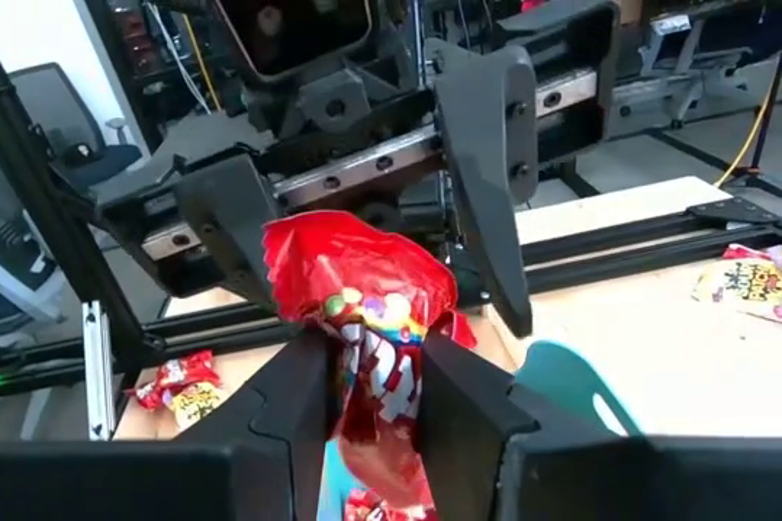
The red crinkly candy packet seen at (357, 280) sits 0.017 m from the gripper's fingertips.
